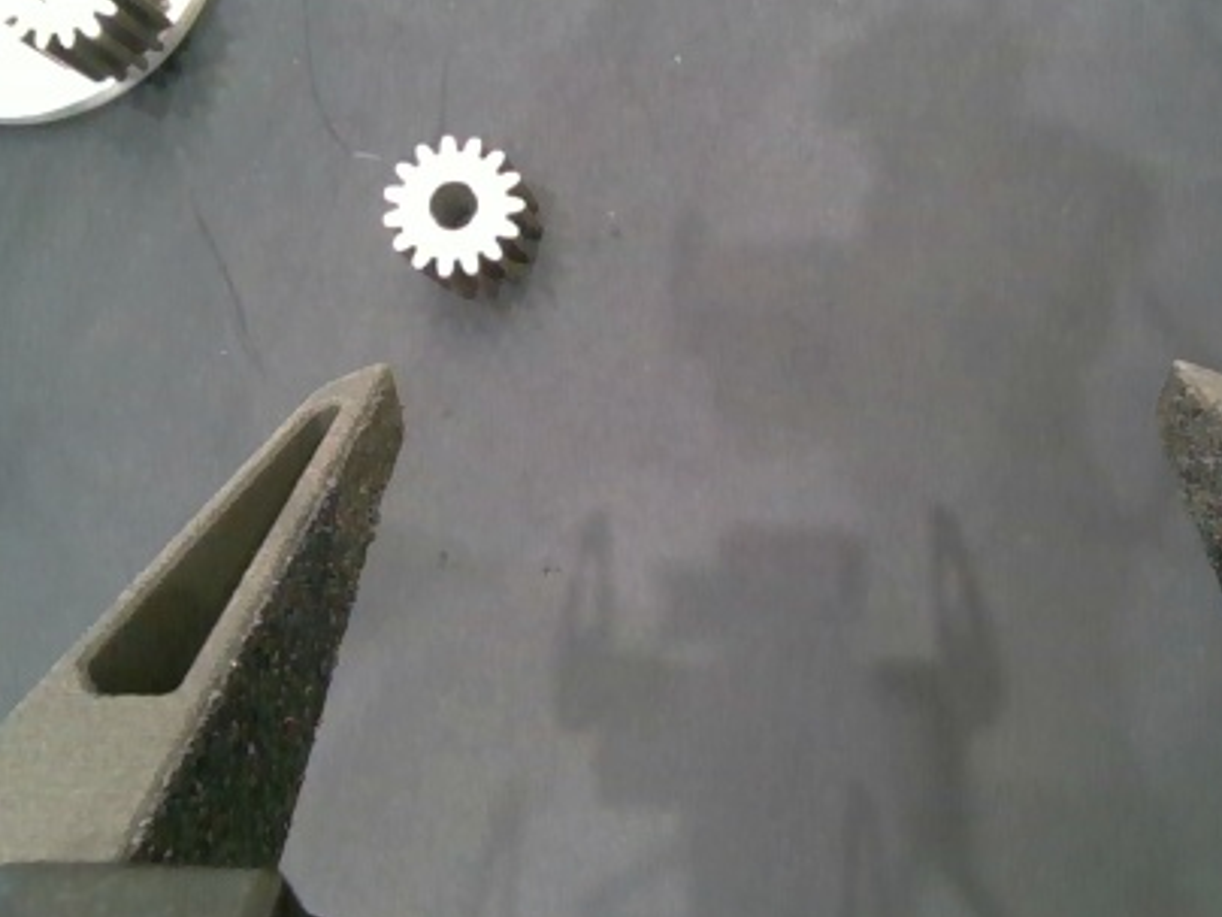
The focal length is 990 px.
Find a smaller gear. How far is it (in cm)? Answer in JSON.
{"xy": [464, 216], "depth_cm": 30.2}
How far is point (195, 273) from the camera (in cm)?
31.8
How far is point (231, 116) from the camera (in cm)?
32.2
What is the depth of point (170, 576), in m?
0.087
